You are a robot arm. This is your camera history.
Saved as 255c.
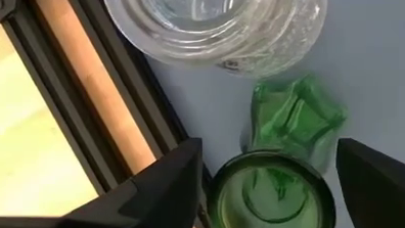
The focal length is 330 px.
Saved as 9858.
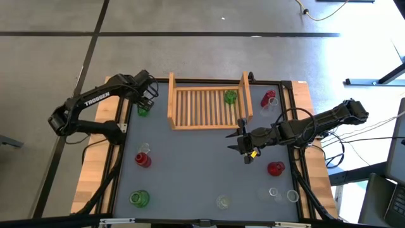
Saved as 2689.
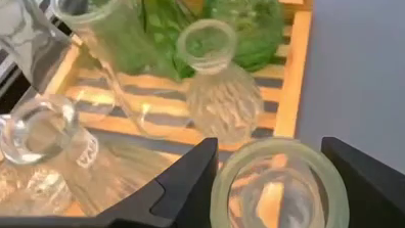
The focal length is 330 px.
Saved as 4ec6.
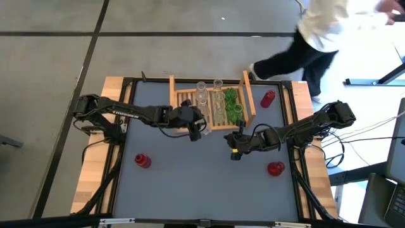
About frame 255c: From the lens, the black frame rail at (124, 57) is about 222 mm away.
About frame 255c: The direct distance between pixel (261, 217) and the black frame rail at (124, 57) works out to 151 mm.
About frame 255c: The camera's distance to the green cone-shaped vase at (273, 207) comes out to 109 mm.
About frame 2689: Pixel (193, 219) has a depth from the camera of 71 mm.
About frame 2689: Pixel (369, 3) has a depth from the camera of 335 mm.
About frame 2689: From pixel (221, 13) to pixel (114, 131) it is 148 mm.
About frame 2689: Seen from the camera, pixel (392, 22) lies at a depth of 316 mm.
